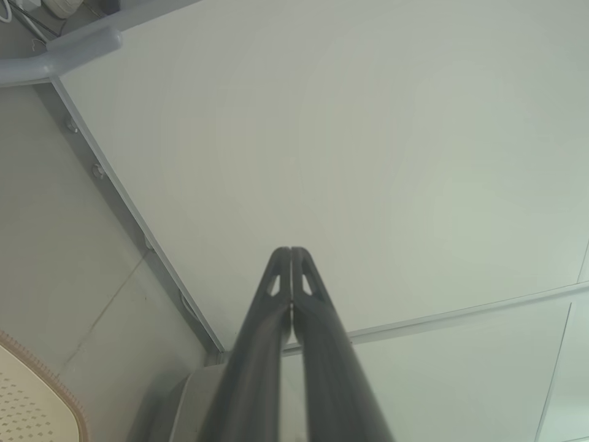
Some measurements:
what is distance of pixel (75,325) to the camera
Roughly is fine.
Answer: 567 mm
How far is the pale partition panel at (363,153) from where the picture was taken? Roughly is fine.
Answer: 635 mm
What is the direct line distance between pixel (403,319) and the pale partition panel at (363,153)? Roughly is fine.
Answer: 565 mm
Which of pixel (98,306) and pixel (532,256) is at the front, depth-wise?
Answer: Pixel (98,306)
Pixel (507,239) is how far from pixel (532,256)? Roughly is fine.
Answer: 101 mm
